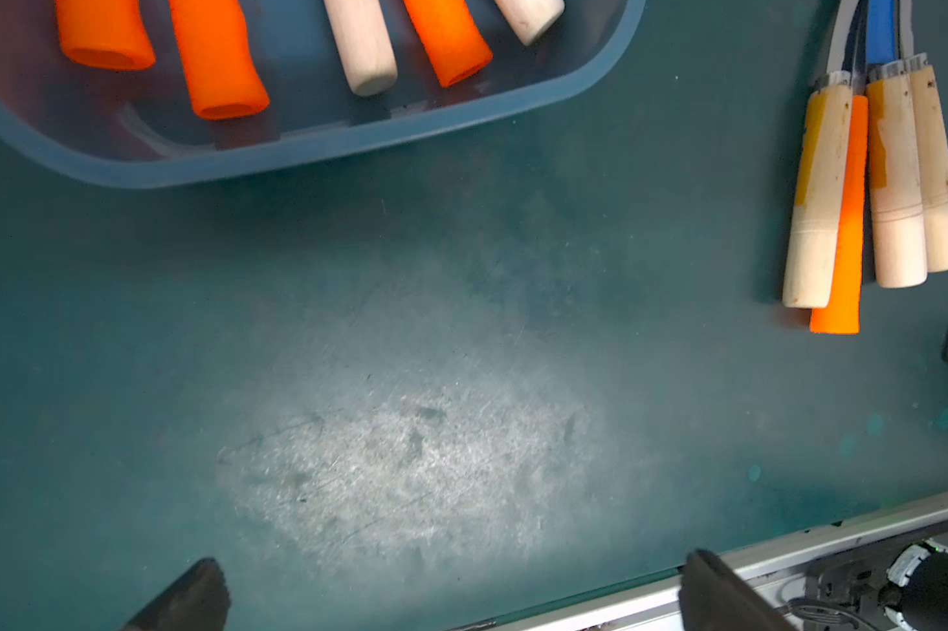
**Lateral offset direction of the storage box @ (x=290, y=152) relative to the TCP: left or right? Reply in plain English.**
In the photo, the storage box @ (x=290, y=152) is found to the left of the gripper.

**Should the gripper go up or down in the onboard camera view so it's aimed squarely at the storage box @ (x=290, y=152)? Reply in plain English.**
To point straight at the storage box @ (x=290, y=152), the robot's hand shifts in its camera picture up.

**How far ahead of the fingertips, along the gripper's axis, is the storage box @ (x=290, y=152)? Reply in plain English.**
Looking down the gripper's axis, the fingertips are behind the storage box @ (x=290, y=152) by 105 mm.

